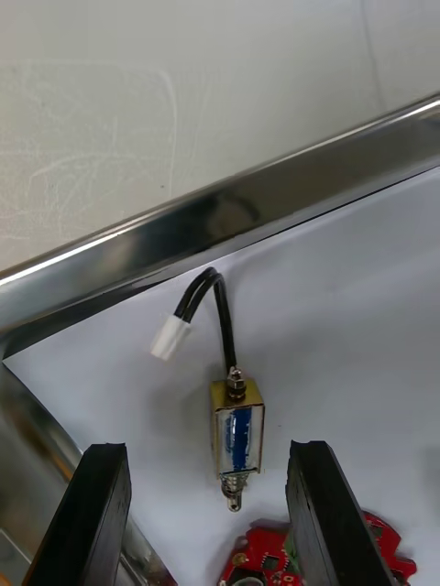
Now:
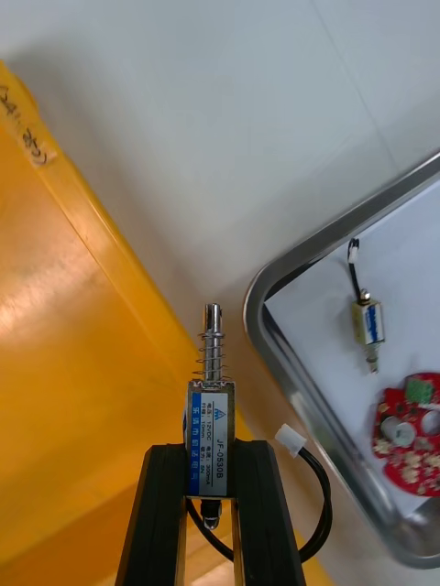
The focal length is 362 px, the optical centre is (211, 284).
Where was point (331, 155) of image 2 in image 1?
[223, 31]
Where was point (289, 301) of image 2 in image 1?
[74, 362]
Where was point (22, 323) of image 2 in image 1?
out of view
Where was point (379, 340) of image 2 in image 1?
[248, 468]
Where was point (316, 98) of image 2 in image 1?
out of view
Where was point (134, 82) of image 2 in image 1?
out of view
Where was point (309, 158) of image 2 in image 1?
[163, 28]
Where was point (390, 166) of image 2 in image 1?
[363, 96]
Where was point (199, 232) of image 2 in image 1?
out of view
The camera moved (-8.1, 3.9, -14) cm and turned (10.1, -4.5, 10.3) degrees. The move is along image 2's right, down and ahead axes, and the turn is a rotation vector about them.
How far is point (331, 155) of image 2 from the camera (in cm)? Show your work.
In image 1: (223, 31)
Lens distortion: small
Without the rotation = (223, 31) rotated by (-10.1, 4.5, -10.3) degrees = (213, 115)
Shift in x = 213 - 331 = -118 px
Pixels from centre = 213 - 211 = 2 px
Depth = (focal length · move right - pixels from centre · move ahead) / shift = (362 · (-8.1) - 2 · (-14)) / (-118) = (-2932.2 - (-28)) / (-118) = -2904.2 / (-118) = 24.6 cm
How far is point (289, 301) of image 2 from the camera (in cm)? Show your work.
In image 1: (74, 362)
Lens distortion: small
Without the rotation = (74, 362) rotated by (-10.1, 4.5, -10.3) degrees = (121, 451)
Shift in x = 121 - 289 = -168 px
Pixels from centre = 121 - 211 = -90 px
Depth = (focal length · move right - pixels from centre · move ahead) / shift = (362 · (-8.1) - (-90) · (-14)) / (-168) = (-2932.2 - 1260) / (-168) = -4192.2 / (-168) = 25.0 cm
